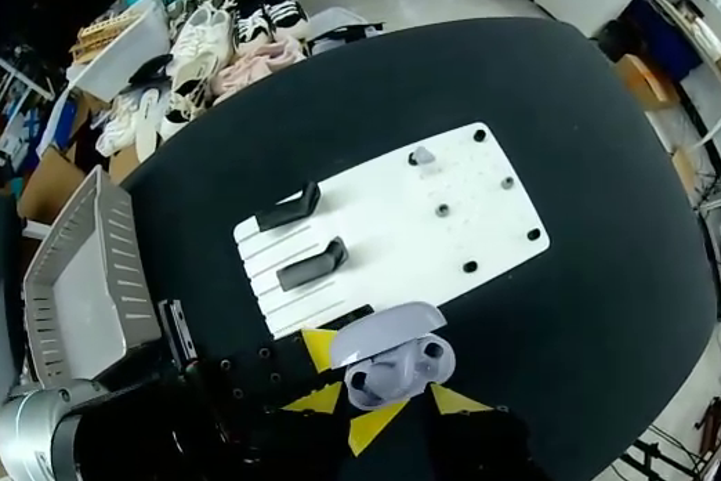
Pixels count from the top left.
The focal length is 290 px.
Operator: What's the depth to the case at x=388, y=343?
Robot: 4.0 inches
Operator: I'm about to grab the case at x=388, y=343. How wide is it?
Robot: 1.7 inches
